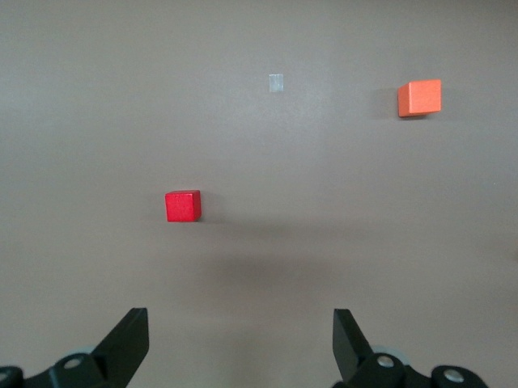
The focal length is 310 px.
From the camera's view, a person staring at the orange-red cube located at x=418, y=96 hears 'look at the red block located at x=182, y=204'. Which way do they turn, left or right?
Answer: Left.
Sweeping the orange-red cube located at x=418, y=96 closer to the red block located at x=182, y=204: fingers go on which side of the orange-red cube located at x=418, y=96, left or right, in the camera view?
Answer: Right.
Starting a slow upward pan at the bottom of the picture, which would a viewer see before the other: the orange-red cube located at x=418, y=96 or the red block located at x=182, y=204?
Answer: The red block.
